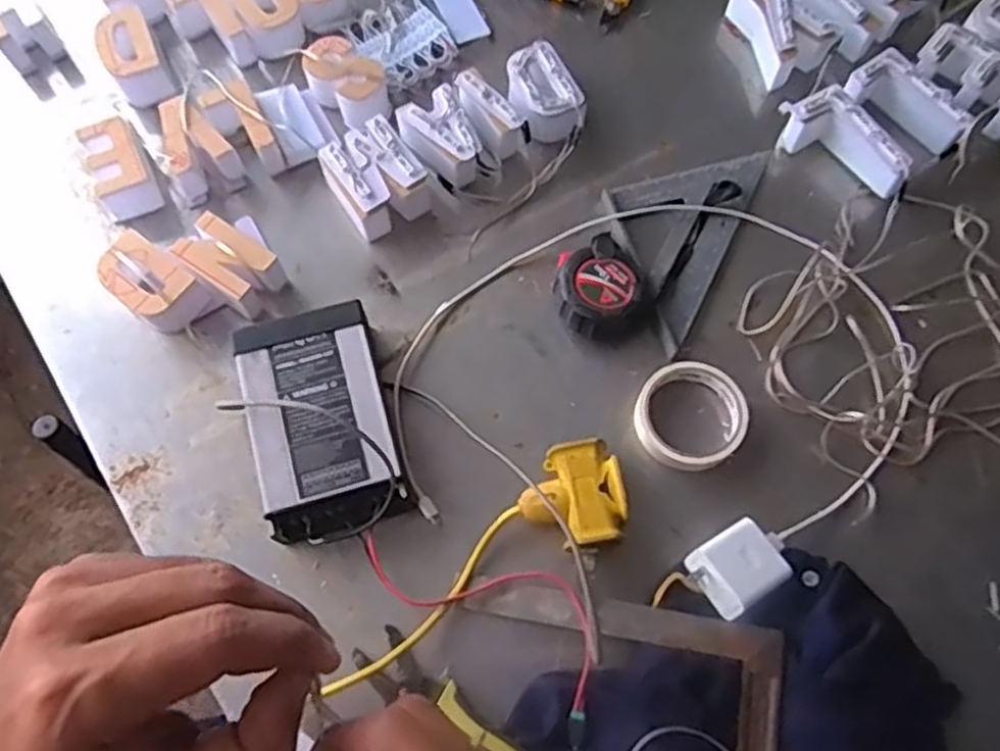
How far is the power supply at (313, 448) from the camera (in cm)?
64.2
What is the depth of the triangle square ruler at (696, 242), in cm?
73.3
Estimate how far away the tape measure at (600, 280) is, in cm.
69.2
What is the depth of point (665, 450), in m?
0.65
